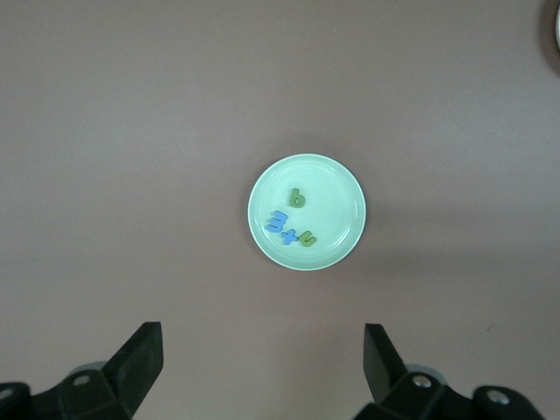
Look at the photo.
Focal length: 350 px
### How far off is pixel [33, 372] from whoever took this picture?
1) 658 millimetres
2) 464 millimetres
1

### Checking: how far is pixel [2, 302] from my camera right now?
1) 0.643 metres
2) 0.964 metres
1

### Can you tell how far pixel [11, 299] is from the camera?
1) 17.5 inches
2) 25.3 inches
2

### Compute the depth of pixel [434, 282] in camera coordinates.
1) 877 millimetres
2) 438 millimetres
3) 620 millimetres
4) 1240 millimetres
3

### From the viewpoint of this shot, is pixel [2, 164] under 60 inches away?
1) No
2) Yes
2

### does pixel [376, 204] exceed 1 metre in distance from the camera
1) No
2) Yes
1

